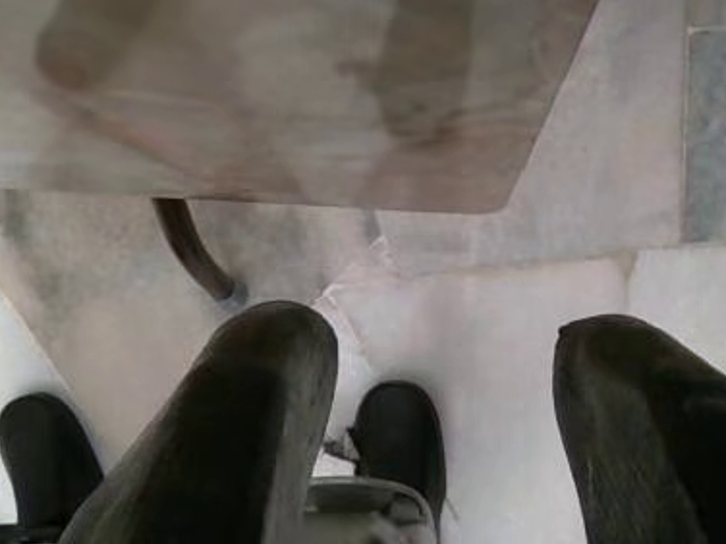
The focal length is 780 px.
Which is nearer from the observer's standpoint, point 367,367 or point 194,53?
point 194,53

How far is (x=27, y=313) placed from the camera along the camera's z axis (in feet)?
2.232

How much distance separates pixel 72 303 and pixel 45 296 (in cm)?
2.5

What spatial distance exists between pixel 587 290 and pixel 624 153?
0.115 meters

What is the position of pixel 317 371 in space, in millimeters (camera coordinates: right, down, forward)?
(-6, 12, 95)

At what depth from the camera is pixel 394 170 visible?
308 mm

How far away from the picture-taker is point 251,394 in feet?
0.245

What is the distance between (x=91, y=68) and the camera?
0.694ft

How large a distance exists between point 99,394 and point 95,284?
3.71 inches

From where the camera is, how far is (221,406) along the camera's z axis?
7.2 cm

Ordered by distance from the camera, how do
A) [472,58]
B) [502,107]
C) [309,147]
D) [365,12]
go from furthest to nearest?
1. [309,147]
2. [502,107]
3. [472,58]
4. [365,12]

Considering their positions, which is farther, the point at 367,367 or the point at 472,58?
the point at 367,367

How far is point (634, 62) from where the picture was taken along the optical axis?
621mm

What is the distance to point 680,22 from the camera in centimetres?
61.6

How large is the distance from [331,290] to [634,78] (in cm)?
30.1

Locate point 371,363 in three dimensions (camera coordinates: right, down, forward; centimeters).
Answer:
(0.7, 7.7, 64.8)

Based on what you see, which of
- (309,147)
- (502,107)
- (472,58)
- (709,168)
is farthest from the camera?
(709,168)

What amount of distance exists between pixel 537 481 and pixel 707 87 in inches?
13.70

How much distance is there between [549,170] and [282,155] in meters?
0.386

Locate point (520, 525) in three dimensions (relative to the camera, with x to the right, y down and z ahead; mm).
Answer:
(130, 210, 632)

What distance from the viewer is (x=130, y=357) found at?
0.670 meters

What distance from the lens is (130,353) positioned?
670 mm

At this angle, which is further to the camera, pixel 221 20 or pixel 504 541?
pixel 504 541
